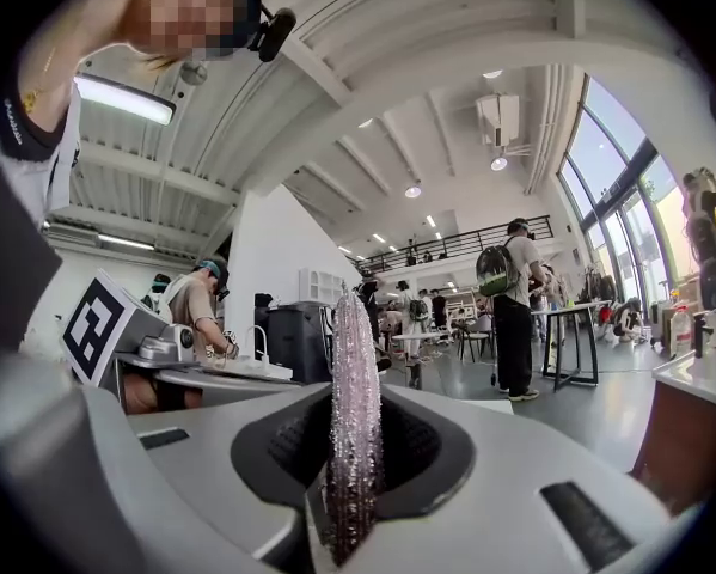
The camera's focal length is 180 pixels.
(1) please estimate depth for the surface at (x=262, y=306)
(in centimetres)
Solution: about 197.4 cm
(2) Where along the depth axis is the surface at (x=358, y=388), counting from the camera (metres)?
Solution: about 0.069 m
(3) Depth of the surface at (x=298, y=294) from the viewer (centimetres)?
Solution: about 311.3 cm
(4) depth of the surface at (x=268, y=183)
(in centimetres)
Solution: about 170.0 cm
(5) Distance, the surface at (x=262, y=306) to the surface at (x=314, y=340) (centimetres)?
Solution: about 80.9 cm
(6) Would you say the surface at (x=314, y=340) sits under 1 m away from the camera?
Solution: no
